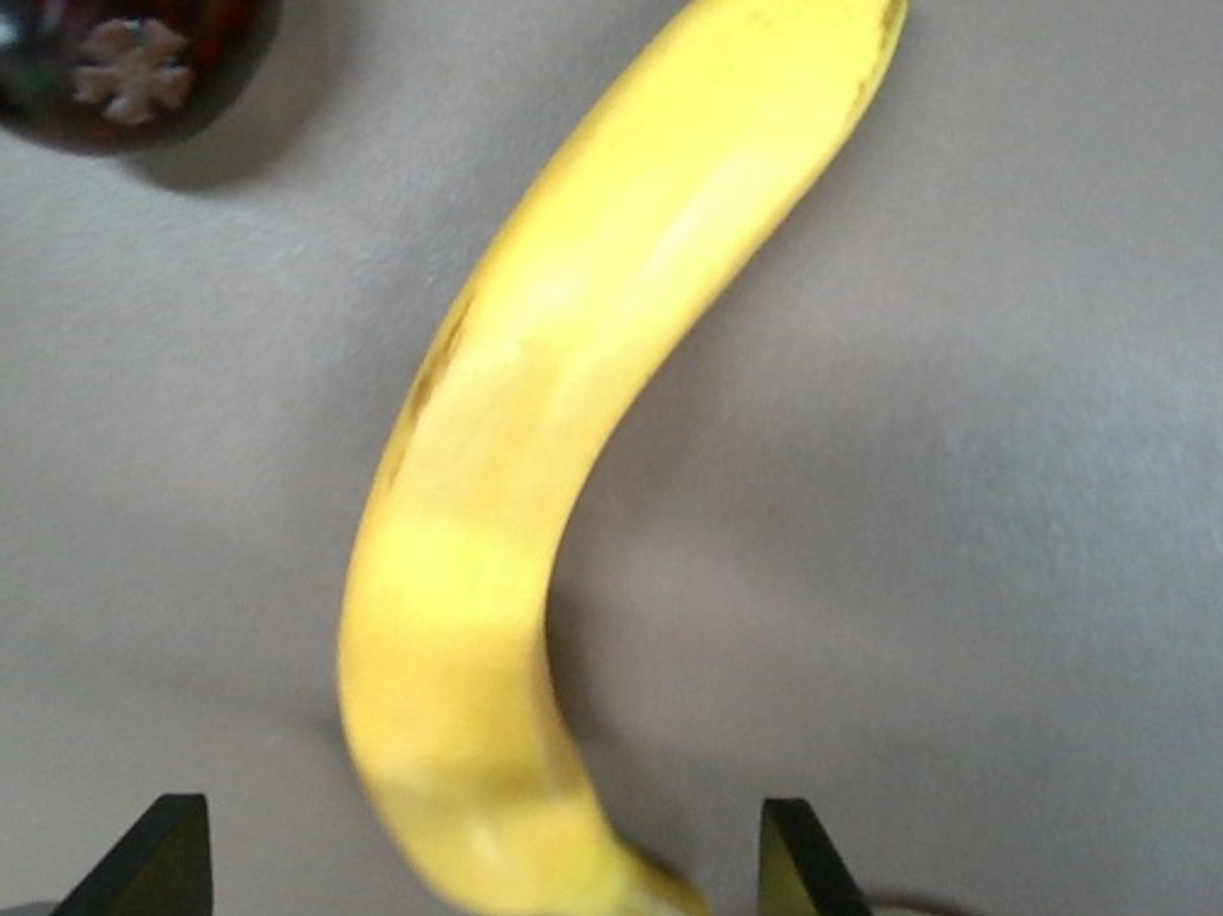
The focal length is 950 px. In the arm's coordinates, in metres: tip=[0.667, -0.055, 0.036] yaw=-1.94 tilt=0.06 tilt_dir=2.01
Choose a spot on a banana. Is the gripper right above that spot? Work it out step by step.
Banana: at (561, 437)
Going straight down, the gripper lands at: (487, 836)
Error right in the picture: about 0.015 m
Error up in the picture: about 0.072 m
Picture right, in the arm's axes = (cos(yaw), sin(yaw)) = (cos(-1.94), sin(-1.94)) = (-0.361, -0.933)
Picture up, in the arm's axes = (-sin(yaw), cos(yaw)) = (0.933, -0.361)
Move = error right * picture right + error up * picture up = 0.015 * (-0.361, -0.933) + 0.072 * (0.933, -0.361) = (0.062, -0.040) m
New position = tip + move = (0.667, -0.055) + (0.062, -0.040) = (0.729, -0.095) m
Distance to move = sqrt(0.062^2 + (-0.040)^2) = 0.074 m
Lined up (within 0.02 m)? 0.074 >= 0.02, so no
